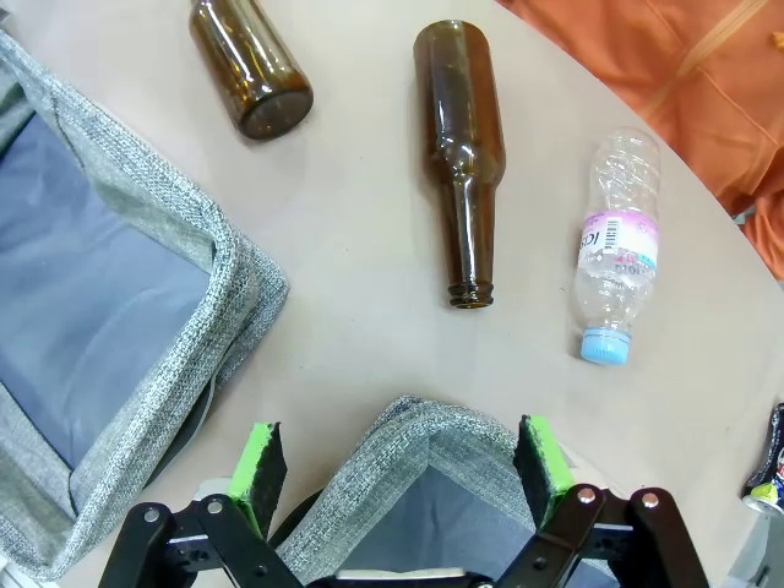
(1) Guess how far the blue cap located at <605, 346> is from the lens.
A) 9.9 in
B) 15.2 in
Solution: A) 9.9 in
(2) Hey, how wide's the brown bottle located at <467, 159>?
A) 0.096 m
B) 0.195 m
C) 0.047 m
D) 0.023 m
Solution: C) 0.047 m
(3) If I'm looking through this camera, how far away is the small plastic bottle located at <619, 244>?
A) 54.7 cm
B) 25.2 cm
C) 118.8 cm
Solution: B) 25.2 cm
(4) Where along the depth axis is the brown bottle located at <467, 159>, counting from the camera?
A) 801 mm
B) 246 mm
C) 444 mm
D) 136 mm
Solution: B) 246 mm
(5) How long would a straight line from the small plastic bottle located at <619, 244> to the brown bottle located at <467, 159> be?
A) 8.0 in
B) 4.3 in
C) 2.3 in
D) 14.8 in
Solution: B) 4.3 in
